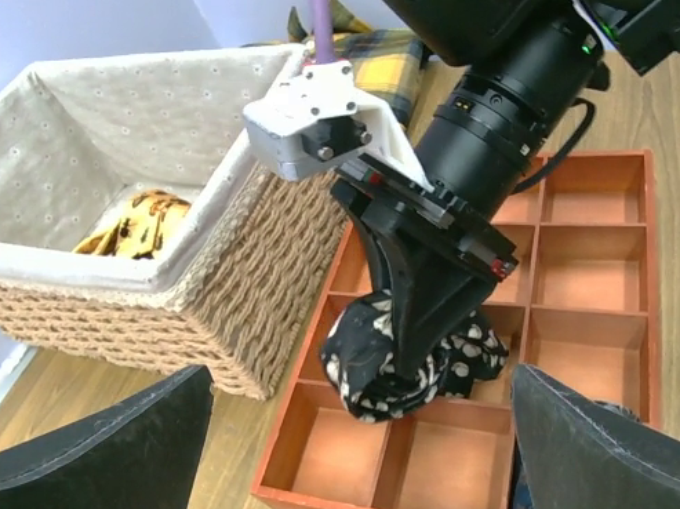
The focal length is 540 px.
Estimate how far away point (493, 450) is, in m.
0.397
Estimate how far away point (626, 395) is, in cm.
39.5
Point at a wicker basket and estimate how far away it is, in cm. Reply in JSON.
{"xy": [135, 123], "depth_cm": 59.1}
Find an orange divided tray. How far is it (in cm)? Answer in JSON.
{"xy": [424, 476], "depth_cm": 39.9}
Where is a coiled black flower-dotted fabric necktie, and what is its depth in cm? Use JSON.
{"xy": [356, 351], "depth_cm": 29.9}
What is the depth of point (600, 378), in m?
0.409
